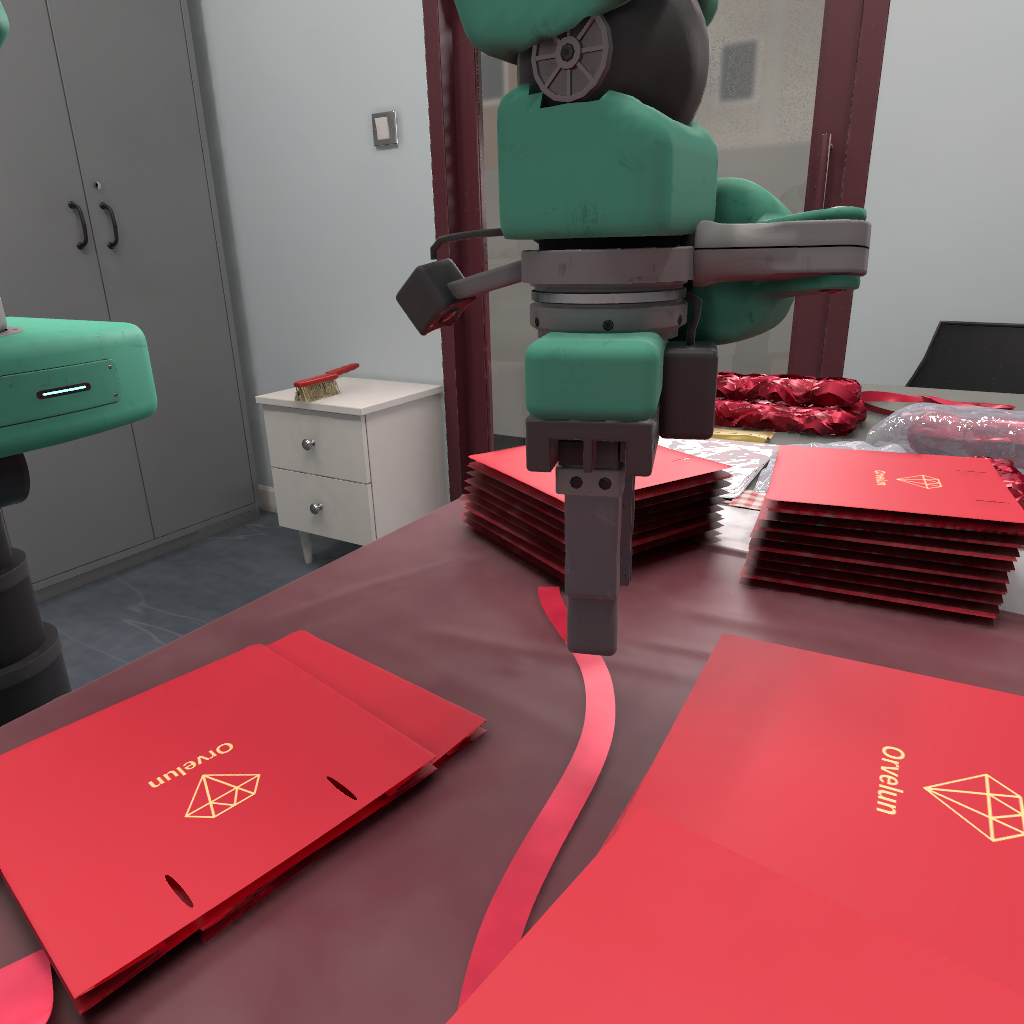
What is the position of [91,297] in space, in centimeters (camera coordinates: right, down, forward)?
(-124.4, -63.4, 218.6)

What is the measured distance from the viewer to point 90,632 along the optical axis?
2.018m

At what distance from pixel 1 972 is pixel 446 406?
214.3 cm

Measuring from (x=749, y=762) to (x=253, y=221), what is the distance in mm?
2688

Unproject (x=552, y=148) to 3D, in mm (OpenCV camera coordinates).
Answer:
(14, -128, 260)

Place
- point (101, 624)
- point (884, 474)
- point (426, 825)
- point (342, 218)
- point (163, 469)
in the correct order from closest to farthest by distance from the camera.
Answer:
point (426, 825) < point (884, 474) < point (101, 624) < point (342, 218) < point (163, 469)

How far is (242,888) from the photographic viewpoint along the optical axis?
265mm

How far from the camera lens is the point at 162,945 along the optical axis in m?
0.246

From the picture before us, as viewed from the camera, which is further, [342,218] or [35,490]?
[342,218]

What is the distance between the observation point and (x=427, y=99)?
204.6 cm

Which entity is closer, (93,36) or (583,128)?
(583,128)

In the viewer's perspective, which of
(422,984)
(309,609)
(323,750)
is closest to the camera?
(422,984)

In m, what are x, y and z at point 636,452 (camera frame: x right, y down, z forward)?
(0.045, -0.021, 0.264)

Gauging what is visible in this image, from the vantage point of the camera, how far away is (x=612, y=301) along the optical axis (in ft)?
0.895

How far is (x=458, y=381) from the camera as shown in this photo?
7.530ft

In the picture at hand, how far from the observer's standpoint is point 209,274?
2507 millimetres

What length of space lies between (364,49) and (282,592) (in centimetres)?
210.8

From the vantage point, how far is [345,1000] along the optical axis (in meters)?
0.236

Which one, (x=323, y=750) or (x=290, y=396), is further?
(x=290, y=396)

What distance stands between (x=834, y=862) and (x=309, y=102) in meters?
2.548

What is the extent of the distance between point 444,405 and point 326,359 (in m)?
0.507

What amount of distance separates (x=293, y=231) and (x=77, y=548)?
47.96 inches

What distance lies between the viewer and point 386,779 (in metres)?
0.317
